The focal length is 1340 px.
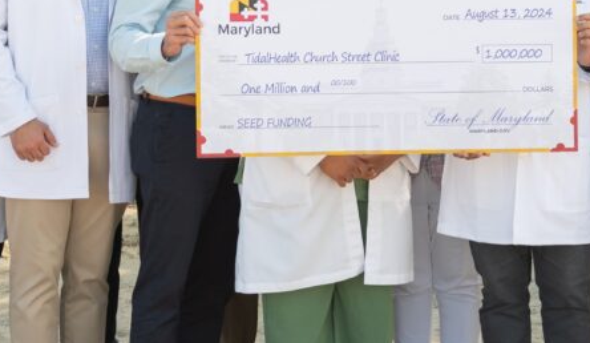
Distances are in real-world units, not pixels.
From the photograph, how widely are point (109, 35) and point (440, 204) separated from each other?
4.50 feet

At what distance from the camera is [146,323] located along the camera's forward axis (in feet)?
16.3

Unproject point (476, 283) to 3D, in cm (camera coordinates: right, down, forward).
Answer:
(72, 45, 532)

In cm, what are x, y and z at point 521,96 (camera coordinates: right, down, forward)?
(78, -26, 460)

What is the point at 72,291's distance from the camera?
5.19m

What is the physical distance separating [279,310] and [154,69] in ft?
3.23

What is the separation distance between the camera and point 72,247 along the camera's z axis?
5.13 m

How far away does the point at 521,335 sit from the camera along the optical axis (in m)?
4.88

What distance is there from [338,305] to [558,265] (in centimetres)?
84

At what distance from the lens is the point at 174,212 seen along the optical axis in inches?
192

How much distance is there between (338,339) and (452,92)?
1.06 m

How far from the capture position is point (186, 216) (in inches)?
192

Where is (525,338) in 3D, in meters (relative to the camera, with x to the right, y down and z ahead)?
(0.85, 0.61, 4.90)

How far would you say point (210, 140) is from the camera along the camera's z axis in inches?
181

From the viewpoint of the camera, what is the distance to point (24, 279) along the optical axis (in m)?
5.02

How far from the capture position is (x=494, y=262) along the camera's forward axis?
4.84 meters

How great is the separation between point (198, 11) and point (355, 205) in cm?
91
